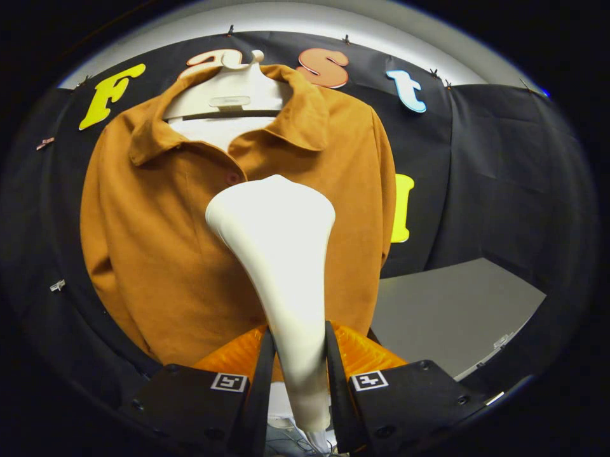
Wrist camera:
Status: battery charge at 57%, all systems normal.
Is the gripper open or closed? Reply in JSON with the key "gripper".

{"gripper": "closed"}

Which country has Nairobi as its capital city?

Nairobi is the capital of Kenya.

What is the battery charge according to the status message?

The battery charge is 57%.

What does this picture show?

A gripper holds up a smooth white object in front of a brown button-up garment hanging before a black curtain decorated with colourful letters.

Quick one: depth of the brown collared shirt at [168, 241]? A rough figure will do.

roughly 7 inches

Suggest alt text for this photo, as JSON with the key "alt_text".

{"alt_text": "A gripper holding a smooth white object in front of a brown collared garment, with a black curtain and colourful letters behind"}

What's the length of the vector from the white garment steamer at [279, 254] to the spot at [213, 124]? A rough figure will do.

roughly 6 inches

